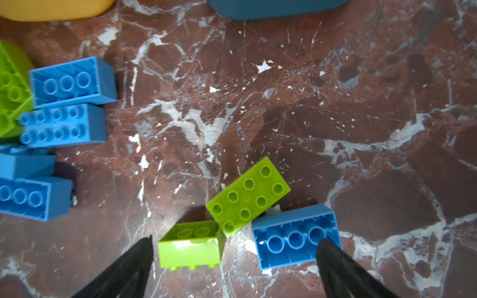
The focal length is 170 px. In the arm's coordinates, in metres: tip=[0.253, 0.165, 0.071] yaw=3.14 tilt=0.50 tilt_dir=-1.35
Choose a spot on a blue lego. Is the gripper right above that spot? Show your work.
Blue lego: pixel (70, 125)
Where the gripper would land: (237, 217)
Gap right in the image ~ -0.149 m
Gap up in the image ~ 0.074 m
Image right, in the arm's axes = (cos(yaw), sin(yaw)) = (cos(3.14), sin(3.14)) = (-1.000, 0.002)
Image up, in the arm's axes = (-sin(yaw), cos(yaw)) = (-0.002, -1.000)
Move = gap right * image right + gap up * image up = -0.149 * (-1.000, 0.002) + 0.074 * (-0.002, -1.000) = (0.149, -0.074) m
Goal = tip + move = (0.253, 0.165) + (0.149, -0.074) = (0.402, 0.091) m
Distance to move = sqrt(0.149**2 + (-0.074)**2) = 0.166 m
Lined up (within 0.02 m)? 0.166 >= 0.02, so no
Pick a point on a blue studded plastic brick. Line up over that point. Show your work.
Blue studded plastic brick: pixel (289, 233)
Where the gripper would land: (237, 217)
Gap right in the image ~ 0.040 m
Gap up in the image ~ -0.010 m
Image right, in the arm's axes = (cos(yaw), sin(yaw)) = (cos(3.14), sin(3.14)) = (-1.000, 0.002)
Image up, in the arm's axes = (-sin(yaw), cos(yaw)) = (-0.002, -1.000)
Move = gap right * image right + gap up * image up = 0.040 * (-1.000, 0.002) + (-0.010) * (-0.002, -1.000) = (-0.040, 0.010) m
Goal = tip + move = (0.253, 0.165) + (-0.040, 0.010) = (0.213, 0.175) m
Distance to move = sqrt((-0.040)**2 + 0.010**2) = 0.041 m
Lined up already (within 0.02 m)? 0.041 >= 0.02, so no
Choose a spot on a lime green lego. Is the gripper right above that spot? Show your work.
Lime green lego: pixel (260, 187)
Where the gripper would land: (237, 217)
Gap right in the image ~ 0.019 m
Gap up in the image ~ 0.023 m
Image right, in the arm's axes = (cos(yaw), sin(yaw)) = (cos(3.14), sin(3.14)) = (-1.000, 0.002)
Image up, in the arm's axes = (-sin(yaw), cos(yaw)) = (-0.002, -1.000)
Move = gap right * image right + gap up * image up = 0.019 * (-1.000, 0.002) + 0.023 * (-0.002, -1.000) = (-0.019, -0.023) m
Goal = tip + move = (0.253, 0.165) + (-0.019, -0.023) = (0.234, 0.142) m
Distance to move = sqrt((-0.019)**2 + (-0.023)**2) = 0.030 m
Lined up (within 0.02 m)? 0.030 >= 0.02, so no
